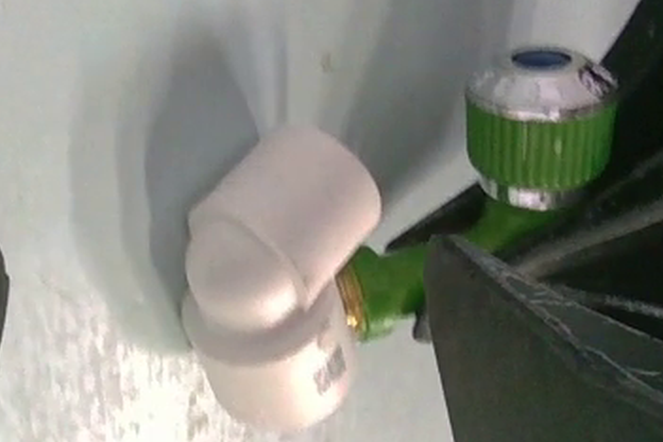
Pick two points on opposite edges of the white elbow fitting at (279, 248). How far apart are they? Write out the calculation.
Real span ≈ 7.1 cm
Endpoints: (250, 424), (299, 129)
Span in pixels = √((299 - 250)² + (424 - 129)²) = 299 px
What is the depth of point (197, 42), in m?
0.176
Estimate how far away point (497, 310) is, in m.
0.109
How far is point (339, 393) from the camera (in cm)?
19.9
